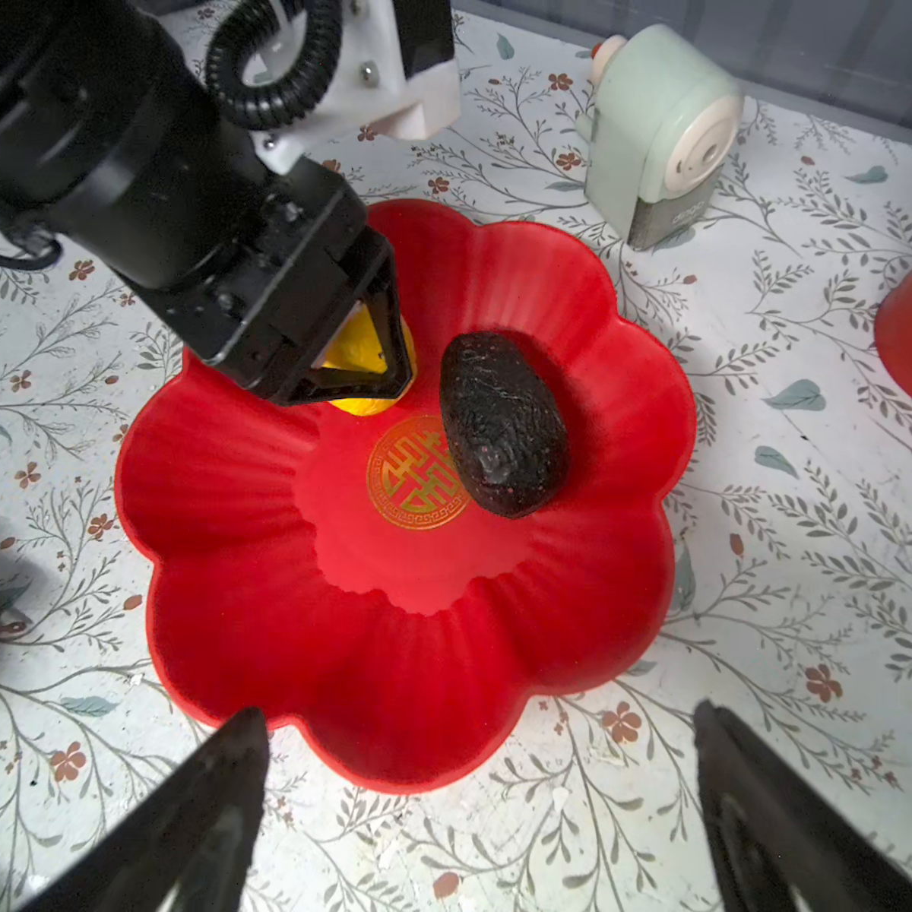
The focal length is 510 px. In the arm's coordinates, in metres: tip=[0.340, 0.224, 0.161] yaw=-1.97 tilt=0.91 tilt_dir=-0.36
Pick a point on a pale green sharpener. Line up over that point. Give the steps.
Pale green sharpener: pixel (660, 121)
Spot straight below the gripper: (493, 720)
Offset right in the picture ≈ 0.087 m
Offset up in the picture ≈ 0.244 m
Picture right, in the arm's axes = (cos(yaw), sin(yaw)) = (cos(-1.97), sin(-1.97)) = (-0.389, -0.921)
Picture up, in the arm's axes = (-sin(yaw), cos(yaw)) = (0.921, -0.389)
Move = offset right × picture right + offset up × picture up = 0.087 × (-0.389, -0.921) + 0.244 × (0.921, -0.389) = (0.191, -0.175) m
Target = tip + move = (0.340, 0.224) + (0.191, -0.175) = (0.531, 0.049) m
Distance to move = √(0.191² + (-0.175)²) = 0.259 m
Lined up before moving (within 0.02 m)? 0.259 ≥ 0.02, so no
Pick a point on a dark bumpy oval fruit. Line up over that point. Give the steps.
Dark bumpy oval fruit: pixel (498, 406)
Spot straight below the gripper: (493, 720)
Offset right in the picture ≈ 0.004 m
Offset up in the picture ≈ 0.114 m
Picture right, in the arm's axes = (cos(yaw), sin(yaw)) = (cos(-1.97), sin(-1.97)) = (-0.389, -0.921)
Picture up, in the arm's axes = (-sin(yaw), cos(yaw)) = (0.921, -0.389)
Move = offset right × picture right + offset up × picture up = 0.004 × (-0.389, -0.921) + 0.114 × (0.921, -0.389) = (0.103, -0.048) m
Target = tip + move = (0.340, 0.224) + (0.103, -0.048) = (0.443, 0.176) m
Distance to move = √(0.103² + (-0.048)²) = 0.114 m
Lined up before moving (within 0.02 m)? 0.114 ≥ 0.02, so no
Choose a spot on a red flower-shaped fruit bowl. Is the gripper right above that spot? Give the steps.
Red flower-shaped fruit bowl: pixel (356, 606)
Spot straight below the gripper: (493, 720)
Offset right in the picture ≈ -0.066 m
Offset up in the picture ≈ 0.045 m
Picture right, in the arm's axes = (cos(yaw), sin(yaw)) = (cos(-1.97), sin(-1.97)) = (-0.389, -0.921)
Picture up, in the arm's axes = (-sin(yaw), cos(yaw)) = (0.921, -0.389)
Move = offset right × picture right + offset up × picture up = -0.066 × (-0.389, -0.921) + 0.045 × (0.921, -0.389) = (0.067, 0.043) m
Target = tip + move = (0.340, 0.224) + (0.067, 0.043) = (0.407, 0.267) m
Distance to move = √(0.067² + 0.043²) = 0.080 m
Lined up (within 0.02 m)? 0.080 ≥ 0.02, so no
